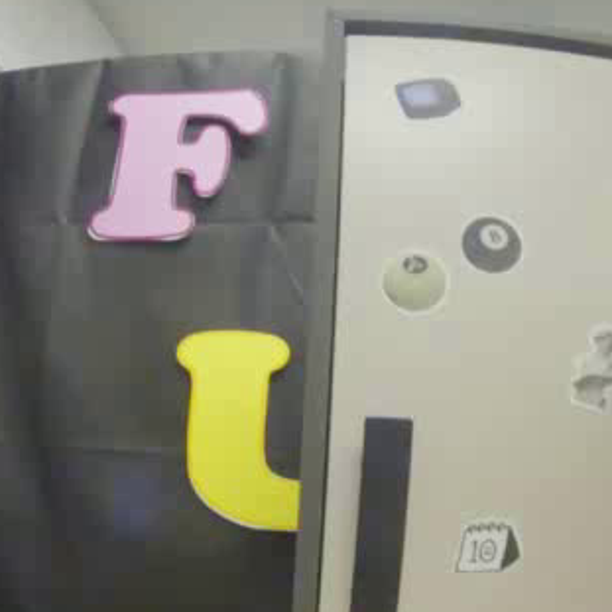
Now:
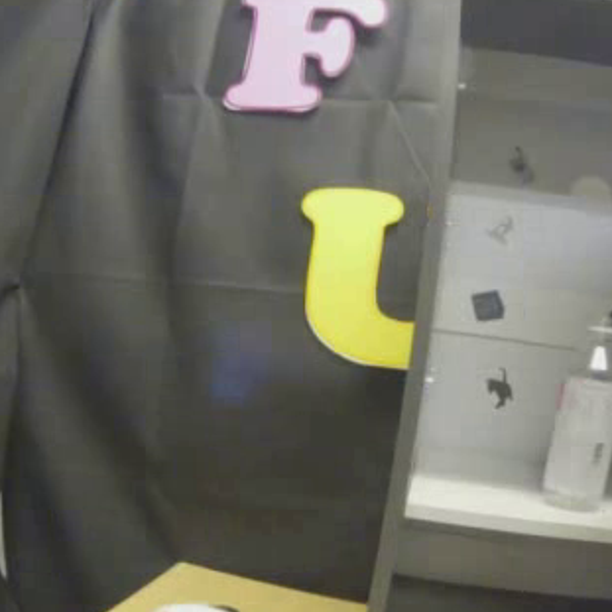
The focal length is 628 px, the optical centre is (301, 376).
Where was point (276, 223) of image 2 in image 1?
[150, 373]
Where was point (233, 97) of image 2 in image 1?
[98, 225]
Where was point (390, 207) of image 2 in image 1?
[274, 351]
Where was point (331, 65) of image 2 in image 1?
[205, 183]
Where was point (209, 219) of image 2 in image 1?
[75, 367]
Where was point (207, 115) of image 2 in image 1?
[71, 246]
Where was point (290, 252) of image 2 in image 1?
[166, 407]
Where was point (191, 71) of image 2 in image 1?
[54, 194]
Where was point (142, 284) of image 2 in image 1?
[7, 443]
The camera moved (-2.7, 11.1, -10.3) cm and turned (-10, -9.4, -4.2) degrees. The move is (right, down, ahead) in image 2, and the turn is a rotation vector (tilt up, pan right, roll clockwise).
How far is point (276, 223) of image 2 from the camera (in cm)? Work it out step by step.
Match in image 1: (150, 373)
Lens distortion: too large to triangulate
Depth by eye ≈ 104.7 cm
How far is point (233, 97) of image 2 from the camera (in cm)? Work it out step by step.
Match in image 1: (98, 225)
Lens distortion: too large to triangulate
Depth by eye ≈ 107.1 cm
